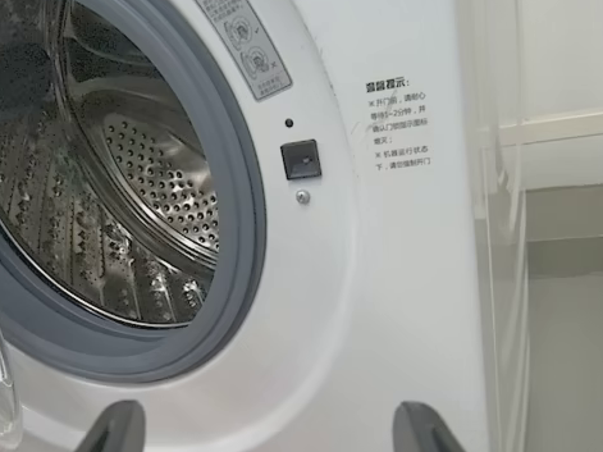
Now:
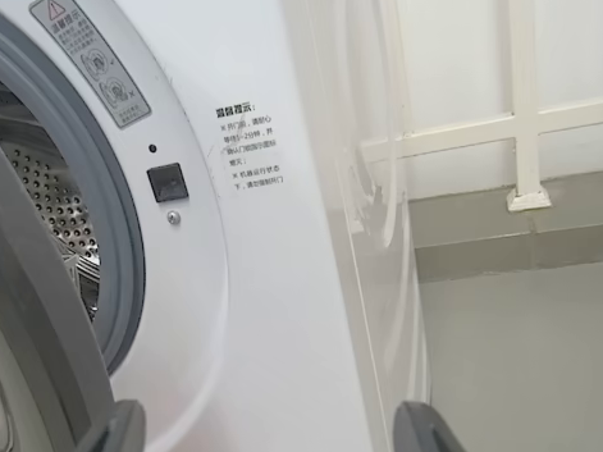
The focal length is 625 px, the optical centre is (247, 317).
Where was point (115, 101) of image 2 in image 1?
[255, 72]
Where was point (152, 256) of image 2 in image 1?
[275, 236]
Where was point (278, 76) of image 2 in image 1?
[440, 51]
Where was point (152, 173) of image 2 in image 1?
[286, 149]
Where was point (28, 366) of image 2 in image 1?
moved
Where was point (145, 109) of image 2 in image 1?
[286, 81]
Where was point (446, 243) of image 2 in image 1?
[556, 239]
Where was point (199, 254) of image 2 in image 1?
[326, 236]
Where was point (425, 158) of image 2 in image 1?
[540, 146]
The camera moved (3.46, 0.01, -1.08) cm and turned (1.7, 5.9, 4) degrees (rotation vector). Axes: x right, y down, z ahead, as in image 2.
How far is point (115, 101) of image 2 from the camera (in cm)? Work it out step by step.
Same point in image 1: (255, 72)
Lens distortion: small
Without the rotation = (255, 72) rotated by (-1.7, -5.9, -4) degrees = (174, 94)
Shift in x = 174 - 115 = 59 px
Pixels from centre = 174 - 247 = -73 px
Depth = (focal length × move right - pixels from centre × move ahead) / shift = (625 × 3.46 - (-73) × (-1.08)) / 59 = (2162.5 - 78.84) / 59 = 2083.66 / 59 = 35.3 cm
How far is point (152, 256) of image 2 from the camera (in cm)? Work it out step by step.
Same point in image 1: (275, 236)
Lens distortion: small
Without the rotation = (275, 236) rotated by (-1.7, -5.9, -4) degrees = (206, 255)
Shift in x = 206 - 152 = 54 px
Pixels from centre = 206 - 247 = -41 px
Depth = (focal length × move right - pixels from centre × move ahead) / shift = (625 × 3.46 - (-41) × (-1.08)) / 54 = (2162.5 - 44.28) / 54 = 2118.22 / 54 = 39.2 cm
